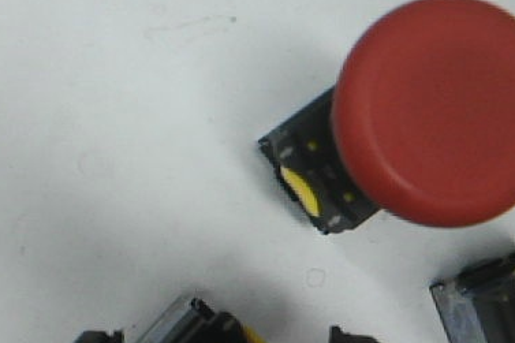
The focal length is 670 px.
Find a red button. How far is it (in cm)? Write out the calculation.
Pixel: (448, 108)
Edge pixels: (396, 213), (499, 8)
Span in the image = √((499 - 396)² + (213 - 8)²) = 229 px
Real span ≈ 3.7 cm
Depth = focal length × real span / span in the image = 670 × 3.7 / 229 = 10.8 cm
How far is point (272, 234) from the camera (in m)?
0.182
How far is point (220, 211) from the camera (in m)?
0.181
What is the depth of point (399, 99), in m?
0.107
